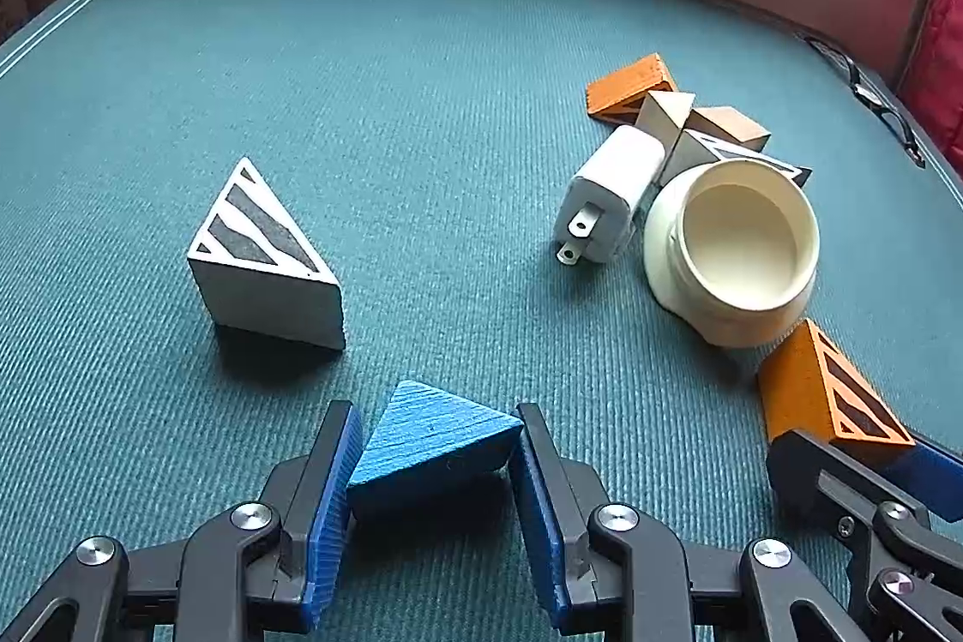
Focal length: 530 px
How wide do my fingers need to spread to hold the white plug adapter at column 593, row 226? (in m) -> 0.022
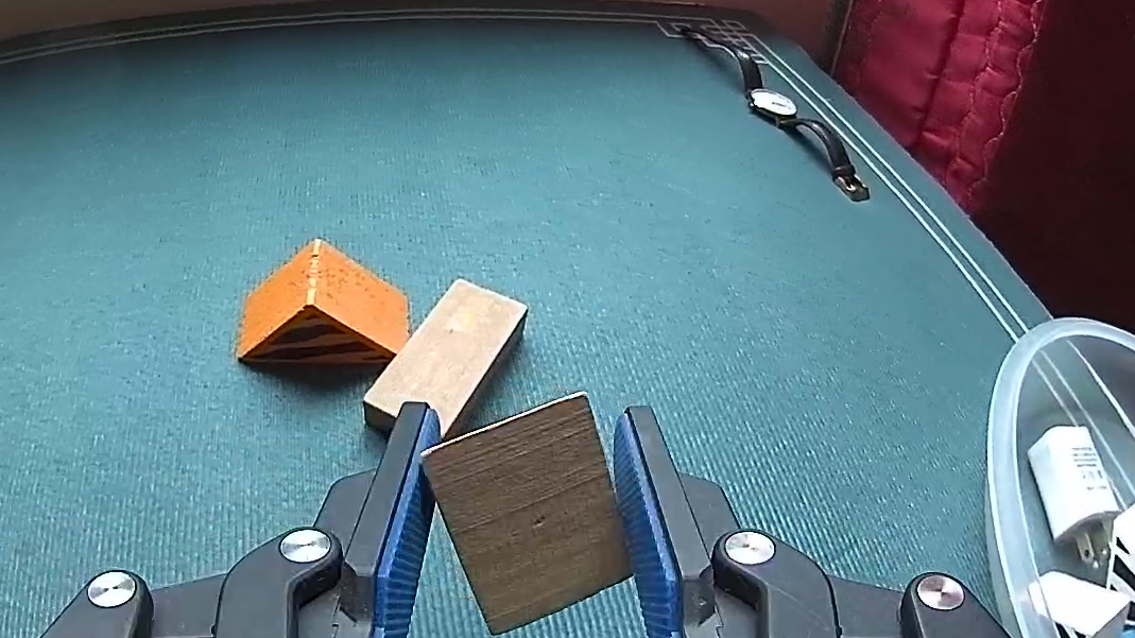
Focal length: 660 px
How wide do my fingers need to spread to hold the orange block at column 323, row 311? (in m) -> 0.038
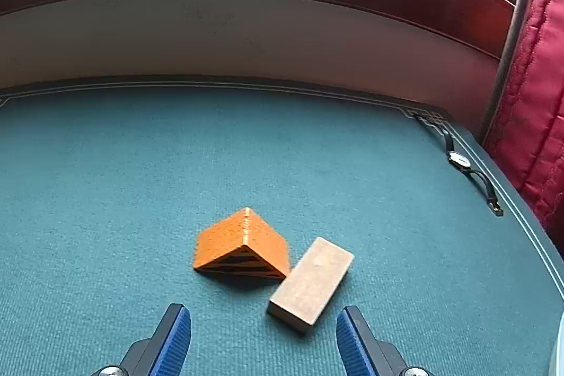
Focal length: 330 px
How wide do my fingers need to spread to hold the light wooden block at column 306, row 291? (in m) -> 0.027
